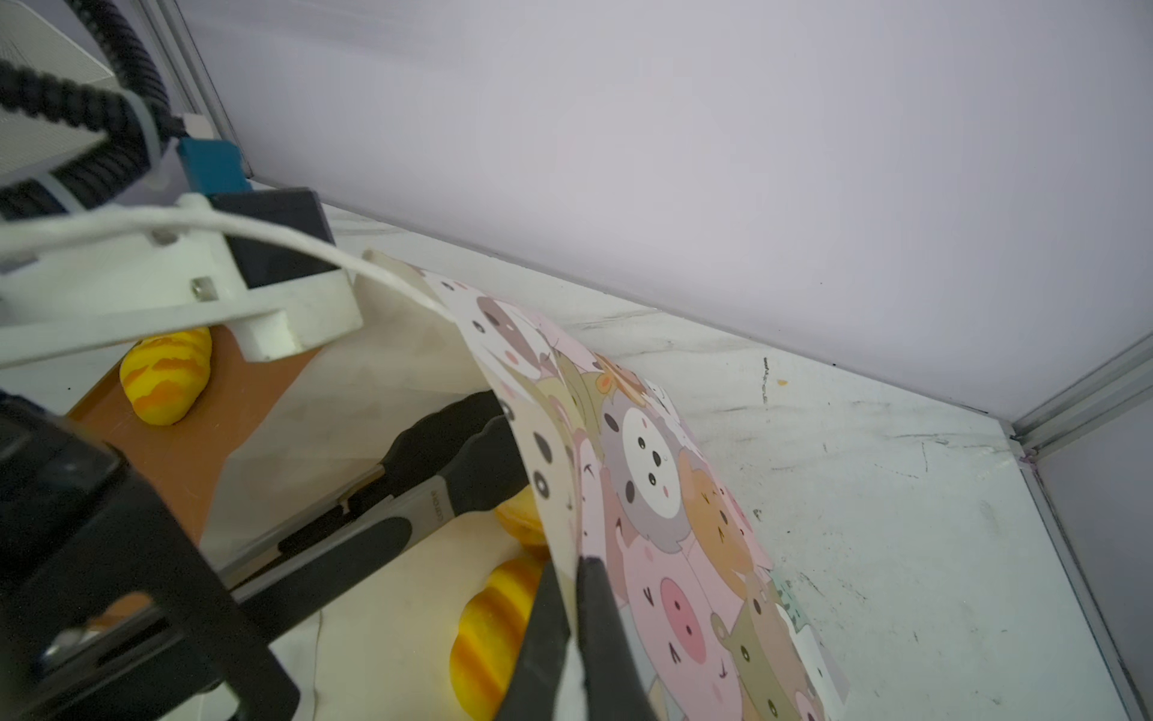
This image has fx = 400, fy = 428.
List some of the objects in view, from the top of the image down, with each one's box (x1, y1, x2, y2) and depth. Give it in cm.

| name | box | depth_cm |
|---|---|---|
| brown tray | [68, 326, 318, 625] | 34.9 |
| yellow bread roll | [120, 327, 212, 425] | 35.7 |
| yellow bread roll | [449, 556, 544, 721] | 21.3 |

